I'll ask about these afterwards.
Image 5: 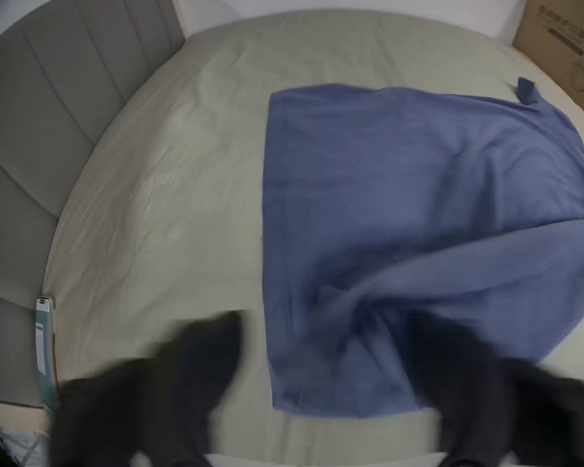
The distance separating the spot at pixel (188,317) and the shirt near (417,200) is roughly 0.22 metres.
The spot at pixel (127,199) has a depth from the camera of 0.23 metres.
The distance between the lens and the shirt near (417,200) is 0.18 metres.
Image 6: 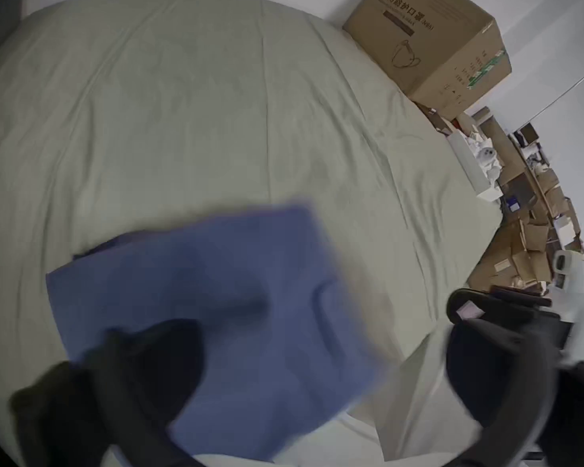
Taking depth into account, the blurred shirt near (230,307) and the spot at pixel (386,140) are 0.43 metres apart.
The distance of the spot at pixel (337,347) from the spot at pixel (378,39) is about 1.12 metres.
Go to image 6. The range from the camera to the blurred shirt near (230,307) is 0.17 metres.
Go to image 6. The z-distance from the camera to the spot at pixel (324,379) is 0.18 metres.
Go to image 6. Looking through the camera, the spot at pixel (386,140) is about 0.41 metres away.
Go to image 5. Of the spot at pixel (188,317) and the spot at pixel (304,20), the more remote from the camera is the spot at pixel (304,20).
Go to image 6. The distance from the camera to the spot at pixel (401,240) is 0.31 metres.
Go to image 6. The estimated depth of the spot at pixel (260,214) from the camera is 0.22 metres.
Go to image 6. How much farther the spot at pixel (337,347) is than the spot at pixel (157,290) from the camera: 0.05 metres.
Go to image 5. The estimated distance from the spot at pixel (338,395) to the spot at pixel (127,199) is 0.30 metres.
